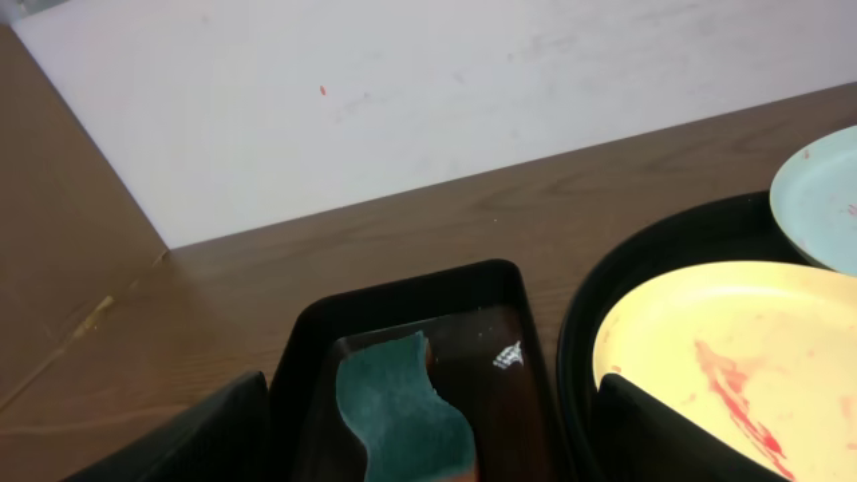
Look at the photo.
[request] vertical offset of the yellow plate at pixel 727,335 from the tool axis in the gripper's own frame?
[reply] Down: 102 millimeters.
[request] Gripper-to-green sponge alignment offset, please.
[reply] Left: 11 millimeters, then down: 141 millimeters.
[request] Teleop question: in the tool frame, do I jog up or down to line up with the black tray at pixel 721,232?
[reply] Down.
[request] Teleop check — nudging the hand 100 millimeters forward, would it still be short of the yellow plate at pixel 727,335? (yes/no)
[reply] Yes.
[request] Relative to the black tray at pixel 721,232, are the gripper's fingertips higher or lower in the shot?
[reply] Lower.
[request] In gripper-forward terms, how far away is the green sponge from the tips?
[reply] 111 millimeters.
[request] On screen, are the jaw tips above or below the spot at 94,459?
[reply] Above.
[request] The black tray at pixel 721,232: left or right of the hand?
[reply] Right.
